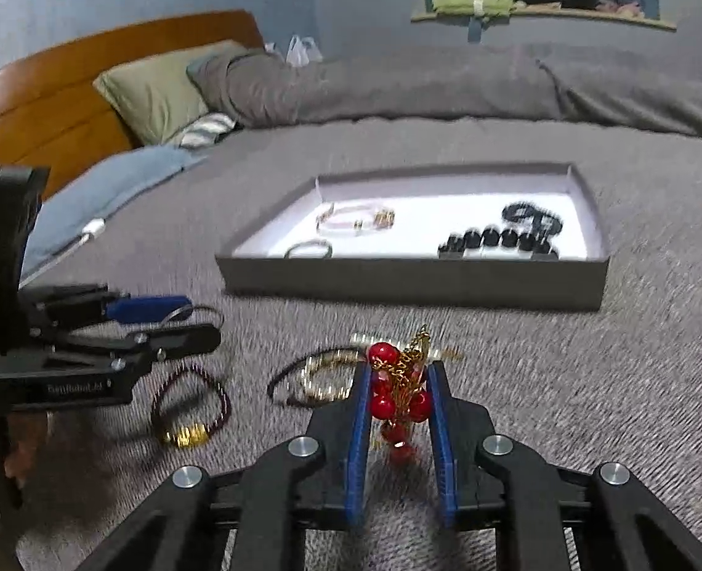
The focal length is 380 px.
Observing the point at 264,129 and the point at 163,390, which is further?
the point at 264,129

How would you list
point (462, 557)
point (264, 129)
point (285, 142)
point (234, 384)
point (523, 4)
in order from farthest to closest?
1. point (523, 4)
2. point (264, 129)
3. point (285, 142)
4. point (234, 384)
5. point (462, 557)

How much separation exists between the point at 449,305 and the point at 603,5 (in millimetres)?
2691

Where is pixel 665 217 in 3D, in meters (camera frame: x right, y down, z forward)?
(0.289, -0.063, 0.258)

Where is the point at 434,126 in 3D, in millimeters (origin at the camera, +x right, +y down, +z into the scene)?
(159, -316, 692)

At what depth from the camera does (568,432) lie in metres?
0.135

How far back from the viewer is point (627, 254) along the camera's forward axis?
9.05 inches

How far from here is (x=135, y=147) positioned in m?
1.126

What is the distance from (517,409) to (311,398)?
0.334 ft

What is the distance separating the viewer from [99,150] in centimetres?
101.4

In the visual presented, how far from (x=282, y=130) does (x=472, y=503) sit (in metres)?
1.035

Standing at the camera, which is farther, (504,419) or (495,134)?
(495,134)

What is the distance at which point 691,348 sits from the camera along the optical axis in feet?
0.466

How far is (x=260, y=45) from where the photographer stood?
5.314ft

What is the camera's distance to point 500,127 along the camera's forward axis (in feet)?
2.019

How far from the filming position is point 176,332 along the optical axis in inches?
7.39

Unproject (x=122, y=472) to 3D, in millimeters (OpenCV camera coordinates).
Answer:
(-130, 101, 163)

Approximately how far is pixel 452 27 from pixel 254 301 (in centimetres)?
227.6

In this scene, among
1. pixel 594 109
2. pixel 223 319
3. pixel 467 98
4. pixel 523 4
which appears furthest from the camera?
pixel 523 4

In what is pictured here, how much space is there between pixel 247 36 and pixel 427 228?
1.795 m

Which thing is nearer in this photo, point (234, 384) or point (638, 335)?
point (638, 335)

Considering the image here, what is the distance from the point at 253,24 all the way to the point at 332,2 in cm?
78.9

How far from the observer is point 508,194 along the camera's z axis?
35.7cm
